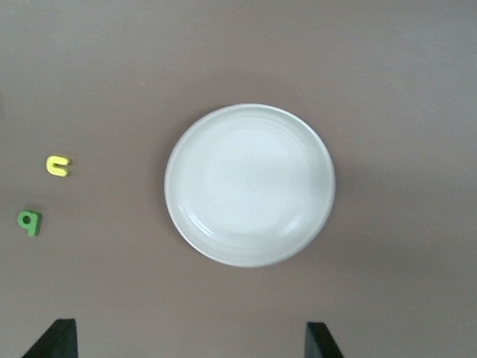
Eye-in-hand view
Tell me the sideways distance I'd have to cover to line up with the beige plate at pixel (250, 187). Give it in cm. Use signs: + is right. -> +5.1
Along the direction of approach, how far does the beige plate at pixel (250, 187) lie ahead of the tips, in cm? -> 31.8
